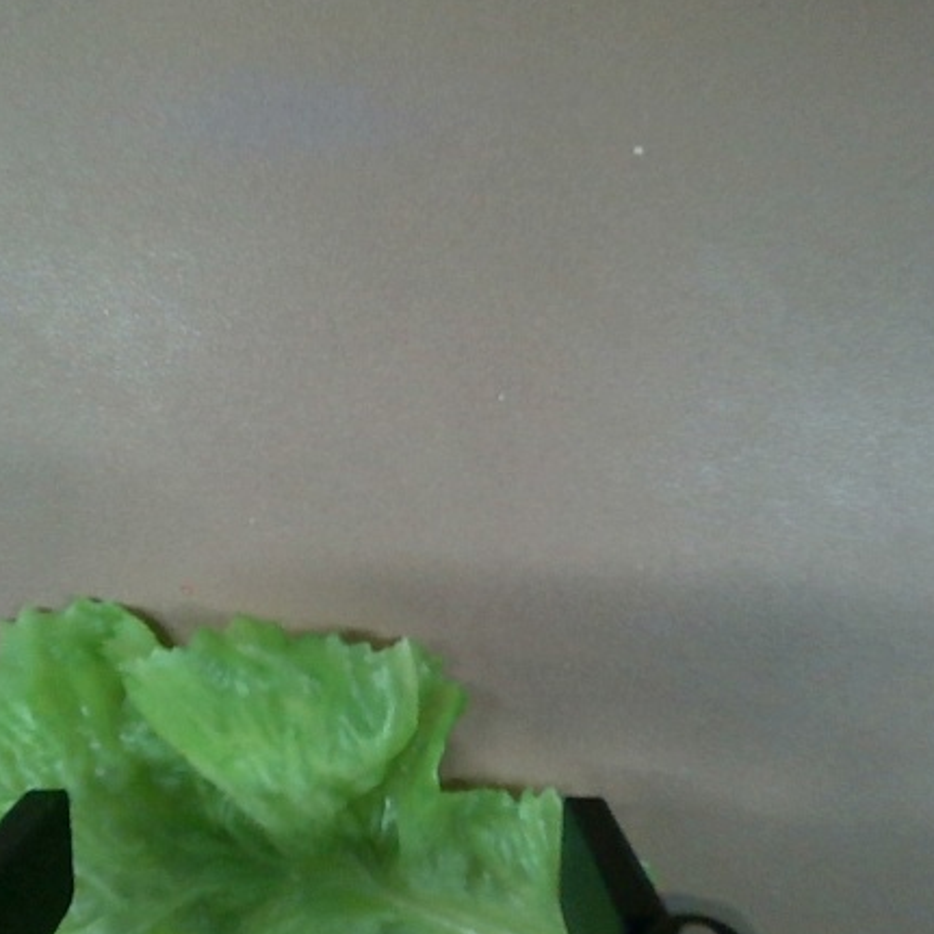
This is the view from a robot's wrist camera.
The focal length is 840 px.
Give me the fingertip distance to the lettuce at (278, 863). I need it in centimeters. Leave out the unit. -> 1.7
